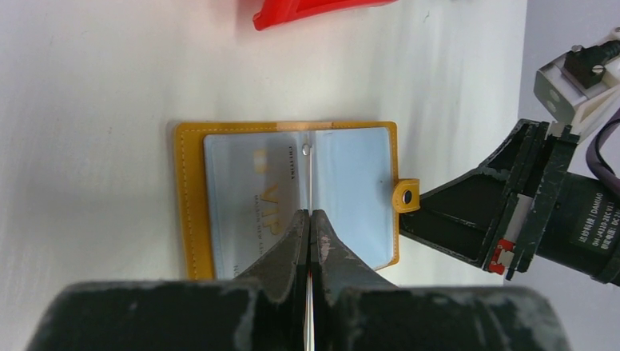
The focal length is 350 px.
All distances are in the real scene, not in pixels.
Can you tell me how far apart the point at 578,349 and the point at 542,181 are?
555 mm

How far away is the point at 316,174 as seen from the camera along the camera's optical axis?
198 mm

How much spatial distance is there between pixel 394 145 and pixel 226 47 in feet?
0.445

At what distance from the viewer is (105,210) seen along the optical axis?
0.130 metres

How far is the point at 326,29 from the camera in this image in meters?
0.215

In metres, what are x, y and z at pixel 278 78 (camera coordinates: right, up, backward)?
(-0.017, 0.053, -0.188)

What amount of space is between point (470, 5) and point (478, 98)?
0.110m

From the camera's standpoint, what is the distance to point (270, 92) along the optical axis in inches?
7.27

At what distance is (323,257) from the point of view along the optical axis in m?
0.092

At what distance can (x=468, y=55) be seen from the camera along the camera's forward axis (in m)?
0.397

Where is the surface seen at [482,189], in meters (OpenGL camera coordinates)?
(0.116, -0.010, -0.228)

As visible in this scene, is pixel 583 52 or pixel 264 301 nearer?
pixel 264 301

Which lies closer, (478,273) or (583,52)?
(583,52)

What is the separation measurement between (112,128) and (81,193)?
0.086 ft

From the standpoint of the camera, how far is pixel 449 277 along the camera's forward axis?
38.6 cm

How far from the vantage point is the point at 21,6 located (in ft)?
0.360

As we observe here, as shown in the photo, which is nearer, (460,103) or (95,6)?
(95,6)

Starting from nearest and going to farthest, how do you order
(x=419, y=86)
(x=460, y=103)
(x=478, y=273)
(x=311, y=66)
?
(x=311, y=66) → (x=419, y=86) → (x=460, y=103) → (x=478, y=273)

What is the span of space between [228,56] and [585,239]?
214 mm

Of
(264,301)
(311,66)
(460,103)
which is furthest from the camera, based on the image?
(460,103)

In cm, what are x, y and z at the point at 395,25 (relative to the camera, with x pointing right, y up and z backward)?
(6.8, 12.1, -27.4)

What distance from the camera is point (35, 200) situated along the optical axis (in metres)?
0.114

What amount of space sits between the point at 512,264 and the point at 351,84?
0.148m
